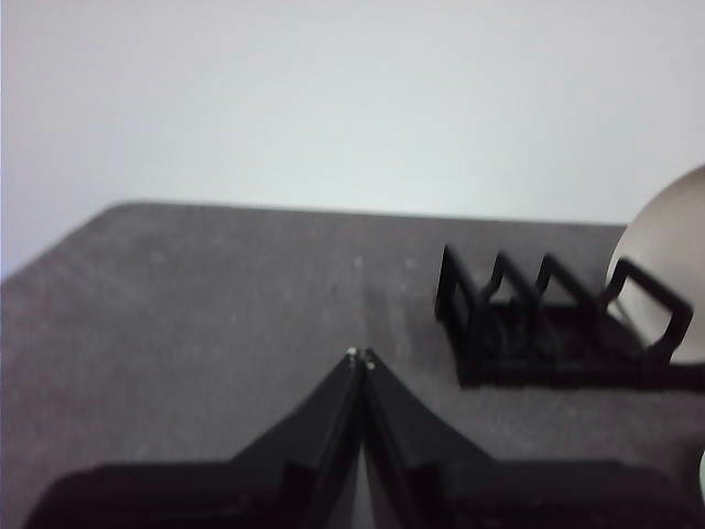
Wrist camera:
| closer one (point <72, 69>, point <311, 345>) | Point <311, 345> |
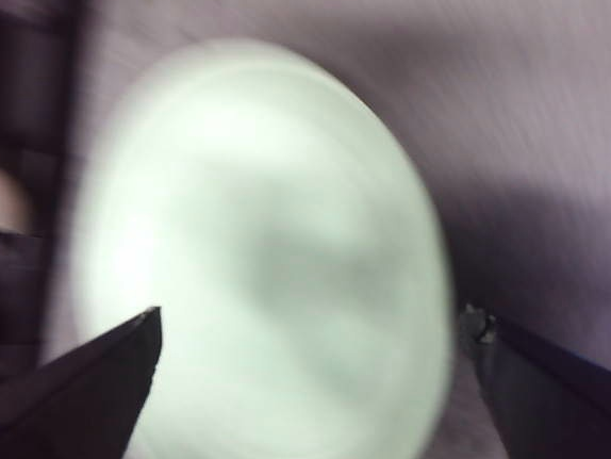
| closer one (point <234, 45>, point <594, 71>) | Point <594, 71> |
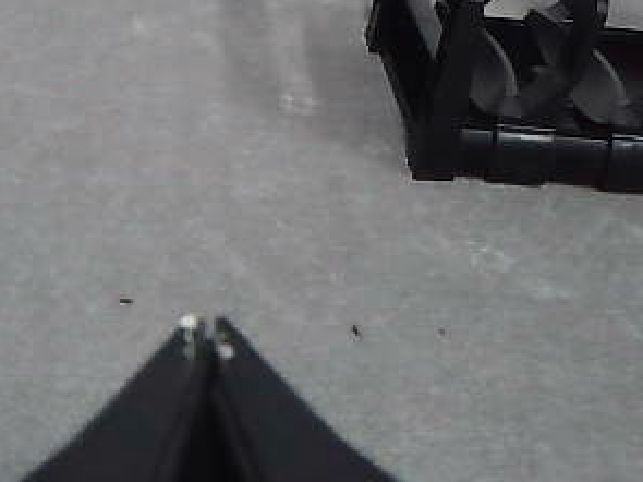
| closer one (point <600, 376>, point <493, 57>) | Point <600, 376> |
